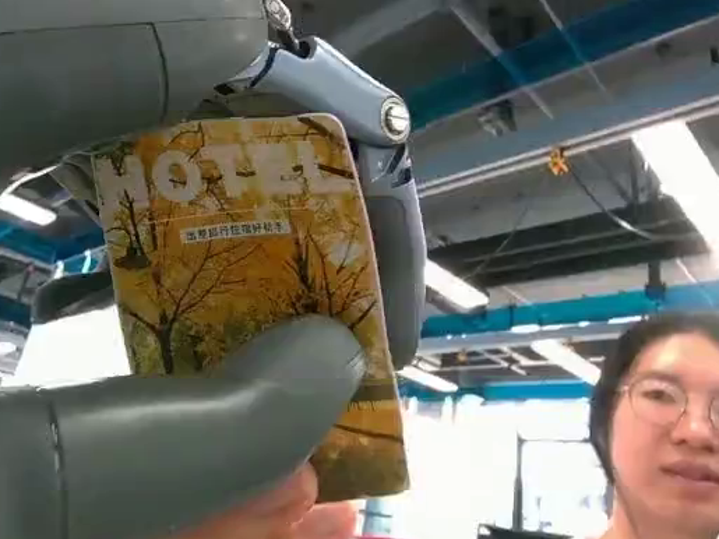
[request] camera to the spot at x=670, y=493 distance pls
Options: 22.9 inches | 15.9 inches
[reply] 22.9 inches
[request] Checking: how far is the spot at x=715, y=398 from my camera right now?
Options: 22.9 inches | 37.3 inches
[reply] 22.9 inches
[request] What is the Euclidean distance between the spot at x=715, y=398 and the spot at x=716, y=457?
Options: 3.3 inches | 2.2 inches | 1.4 inches
[reply] 2.2 inches
[request] Report the depth value at the spot at x=684, y=472.
Options: 7.2 inches | 12.8 inches | 40.5 inches | 22.8 inches
[reply] 22.8 inches
